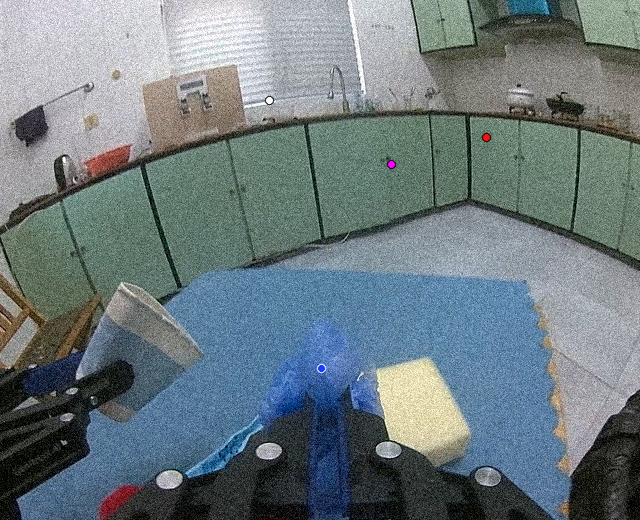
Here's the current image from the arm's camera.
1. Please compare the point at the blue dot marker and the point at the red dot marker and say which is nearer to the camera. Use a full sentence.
Weighing the point at the blue dot marker against the point at the red dot marker for camera distance, the nearer is the point at the blue dot marker.
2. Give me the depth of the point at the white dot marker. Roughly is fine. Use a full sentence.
The picture puts the point at the white dot marker at a depth of 2.0 meters.
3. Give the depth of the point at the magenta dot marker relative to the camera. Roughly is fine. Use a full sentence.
The camera's distance to the point at the magenta dot marker comes out to 2.0 meters.
